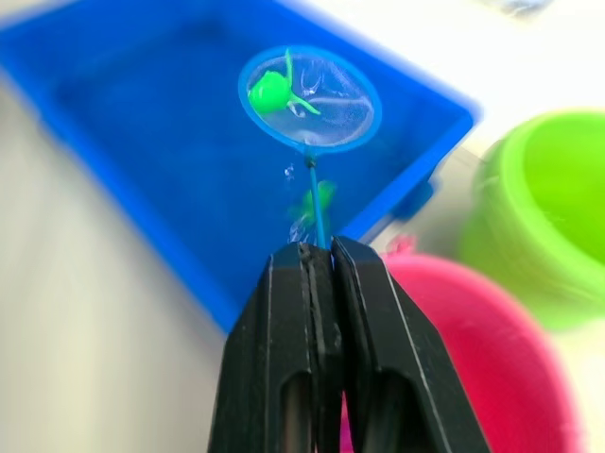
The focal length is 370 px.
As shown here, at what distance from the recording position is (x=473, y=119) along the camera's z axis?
0.216 metres

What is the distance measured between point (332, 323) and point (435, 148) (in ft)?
0.524

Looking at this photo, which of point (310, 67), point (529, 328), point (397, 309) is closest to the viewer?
point (397, 309)

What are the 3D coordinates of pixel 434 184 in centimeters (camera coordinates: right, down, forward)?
(9.1, -2.7, 25.5)

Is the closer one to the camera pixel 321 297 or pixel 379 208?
pixel 321 297

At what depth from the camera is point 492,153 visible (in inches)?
7.73

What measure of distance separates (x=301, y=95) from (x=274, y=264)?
0.508 ft

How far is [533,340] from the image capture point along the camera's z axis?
0.147m

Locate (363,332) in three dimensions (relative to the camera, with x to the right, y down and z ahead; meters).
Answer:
(0.010, 0.018, 0.060)

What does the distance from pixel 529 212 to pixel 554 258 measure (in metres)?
0.022

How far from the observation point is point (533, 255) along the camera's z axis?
0.161m

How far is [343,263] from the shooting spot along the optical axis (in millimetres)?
74

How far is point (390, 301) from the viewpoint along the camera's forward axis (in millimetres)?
65

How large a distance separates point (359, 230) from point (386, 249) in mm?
81

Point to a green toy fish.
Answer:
(270, 92)

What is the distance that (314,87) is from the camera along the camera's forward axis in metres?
0.207

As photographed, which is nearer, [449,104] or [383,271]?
[383,271]

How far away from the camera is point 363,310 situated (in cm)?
6.3
